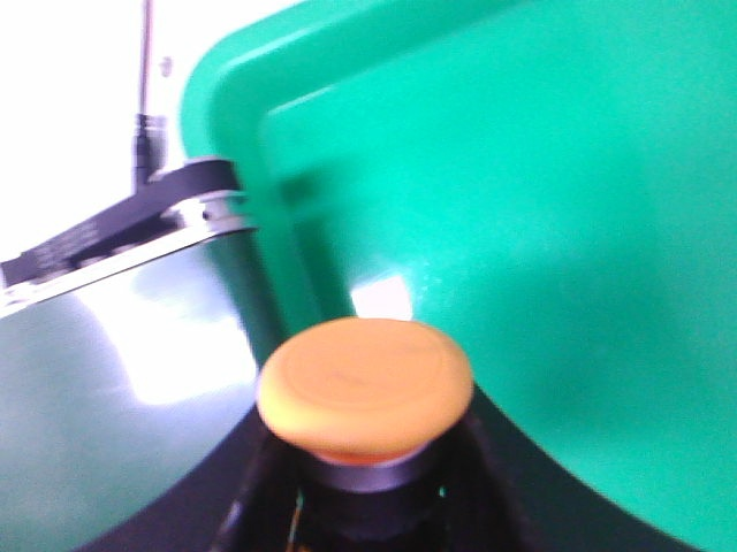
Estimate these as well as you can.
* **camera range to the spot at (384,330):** 10.2 centimetres
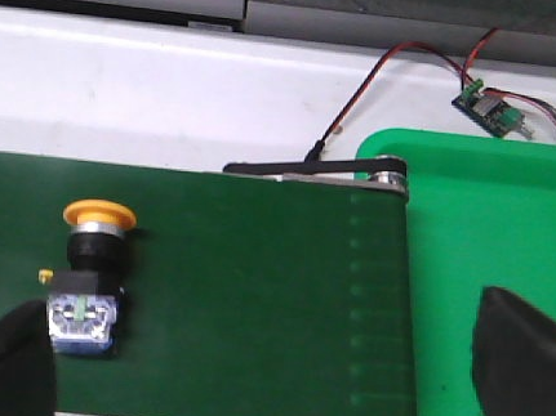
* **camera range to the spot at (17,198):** 36.1 centimetres
